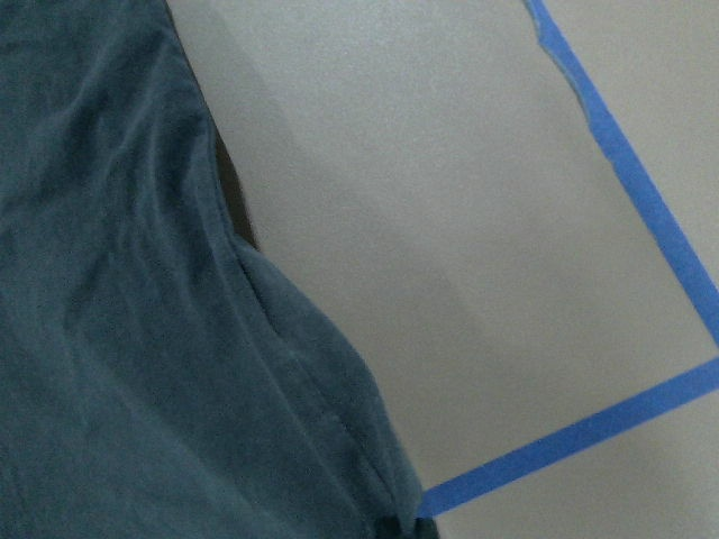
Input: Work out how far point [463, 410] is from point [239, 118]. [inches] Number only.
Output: 6.2
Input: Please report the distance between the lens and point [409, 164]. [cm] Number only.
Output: 21.7
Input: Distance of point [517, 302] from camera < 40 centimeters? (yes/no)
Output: yes
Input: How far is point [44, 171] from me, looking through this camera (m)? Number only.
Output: 0.237
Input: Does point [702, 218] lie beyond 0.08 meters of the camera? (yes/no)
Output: yes
